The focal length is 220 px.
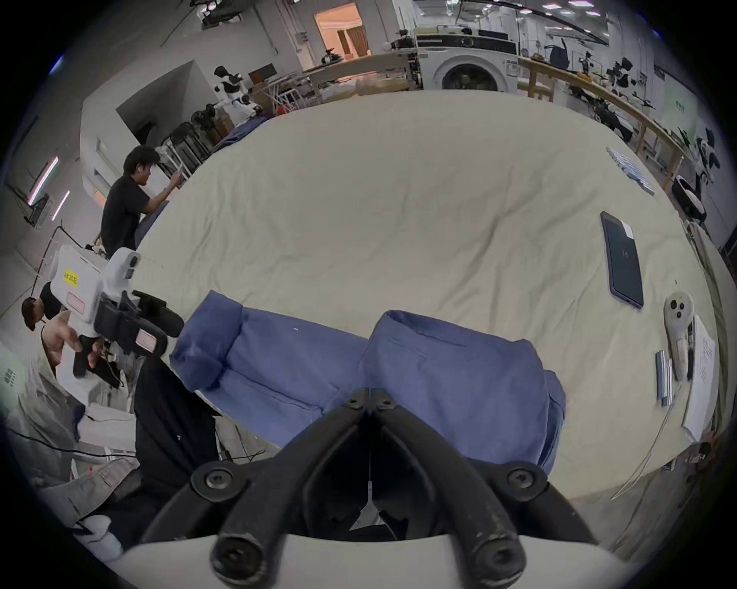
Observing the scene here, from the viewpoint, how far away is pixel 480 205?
271 mm

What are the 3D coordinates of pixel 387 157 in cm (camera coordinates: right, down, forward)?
(3.7, -26.9, 37.4)

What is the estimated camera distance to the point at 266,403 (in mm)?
195

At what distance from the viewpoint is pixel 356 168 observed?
377mm

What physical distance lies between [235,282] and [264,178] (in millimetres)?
305

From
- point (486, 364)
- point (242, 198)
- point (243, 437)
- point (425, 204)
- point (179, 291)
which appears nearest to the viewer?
point (486, 364)

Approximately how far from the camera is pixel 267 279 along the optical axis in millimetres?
304

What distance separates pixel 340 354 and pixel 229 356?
0.15m

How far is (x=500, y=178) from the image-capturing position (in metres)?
0.29

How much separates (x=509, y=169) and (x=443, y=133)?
0.19m

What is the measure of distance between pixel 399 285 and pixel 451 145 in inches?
13.36

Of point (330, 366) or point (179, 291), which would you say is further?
point (179, 291)

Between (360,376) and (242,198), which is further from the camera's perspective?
(242,198)

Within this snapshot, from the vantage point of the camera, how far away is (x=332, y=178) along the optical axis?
381 millimetres

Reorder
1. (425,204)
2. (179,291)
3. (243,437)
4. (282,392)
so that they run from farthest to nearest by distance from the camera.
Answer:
(243,437), (179,291), (425,204), (282,392)

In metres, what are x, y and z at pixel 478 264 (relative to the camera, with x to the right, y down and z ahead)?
(0.130, -0.036, 0.236)

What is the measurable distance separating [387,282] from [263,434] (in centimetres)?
22.0

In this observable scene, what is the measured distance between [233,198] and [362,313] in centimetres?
48.3

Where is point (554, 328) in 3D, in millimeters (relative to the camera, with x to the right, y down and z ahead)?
(202, 37, 179)

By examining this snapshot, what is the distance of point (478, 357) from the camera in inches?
6.86

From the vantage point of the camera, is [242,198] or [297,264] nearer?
[297,264]

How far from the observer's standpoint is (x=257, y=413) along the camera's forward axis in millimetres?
190

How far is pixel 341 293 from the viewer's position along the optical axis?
26.3 cm
